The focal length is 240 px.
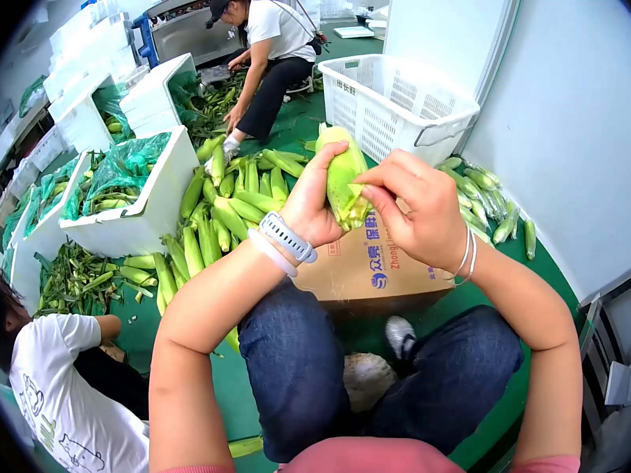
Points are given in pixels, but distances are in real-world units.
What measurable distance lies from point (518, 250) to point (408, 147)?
0.74 m

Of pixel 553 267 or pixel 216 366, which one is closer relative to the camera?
pixel 216 366

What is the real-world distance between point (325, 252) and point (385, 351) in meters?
0.34

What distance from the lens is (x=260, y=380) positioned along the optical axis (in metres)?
0.26

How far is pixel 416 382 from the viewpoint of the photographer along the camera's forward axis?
0.30 metres

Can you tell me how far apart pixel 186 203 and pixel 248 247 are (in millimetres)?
741

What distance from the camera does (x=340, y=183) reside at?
0.22 meters

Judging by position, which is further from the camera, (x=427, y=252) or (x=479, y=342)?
(x=479, y=342)

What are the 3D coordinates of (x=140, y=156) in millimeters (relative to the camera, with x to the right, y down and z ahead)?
(-648, -288, 683)

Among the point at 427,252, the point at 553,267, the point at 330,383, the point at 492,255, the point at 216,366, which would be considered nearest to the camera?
the point at 427,252

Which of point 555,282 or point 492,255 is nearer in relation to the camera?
point 492,255

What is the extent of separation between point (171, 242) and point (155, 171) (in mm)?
248

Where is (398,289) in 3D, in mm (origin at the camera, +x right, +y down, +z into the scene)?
(199, 129, 556)

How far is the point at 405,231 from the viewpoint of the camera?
0.19 m

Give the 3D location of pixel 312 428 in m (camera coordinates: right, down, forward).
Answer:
(-0.010, 0.270, 0.263)

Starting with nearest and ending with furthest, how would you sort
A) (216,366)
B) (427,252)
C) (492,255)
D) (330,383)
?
(427,252), (492,255), (330,383), (216,366)

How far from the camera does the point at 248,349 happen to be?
0.878ft

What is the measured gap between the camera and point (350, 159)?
244 mm

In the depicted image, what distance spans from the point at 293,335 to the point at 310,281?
322 millimetres

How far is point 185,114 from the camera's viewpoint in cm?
114.4

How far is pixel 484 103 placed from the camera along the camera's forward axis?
80.1cm

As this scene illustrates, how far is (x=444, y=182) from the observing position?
0.17 meters

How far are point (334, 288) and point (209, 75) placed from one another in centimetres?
144.5
